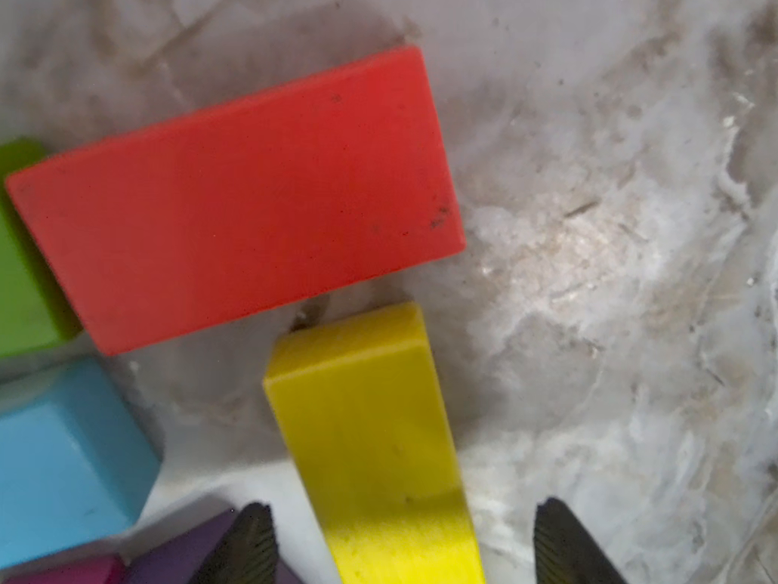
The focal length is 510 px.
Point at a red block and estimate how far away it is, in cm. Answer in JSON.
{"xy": [282, 196], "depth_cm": 7.4}
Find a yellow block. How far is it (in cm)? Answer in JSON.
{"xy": [352, 387], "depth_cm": 8.8}
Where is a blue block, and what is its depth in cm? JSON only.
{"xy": [15, 473], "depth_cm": 8.8}
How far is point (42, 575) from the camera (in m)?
0.112
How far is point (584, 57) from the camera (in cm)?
8.5
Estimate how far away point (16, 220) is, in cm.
7.4
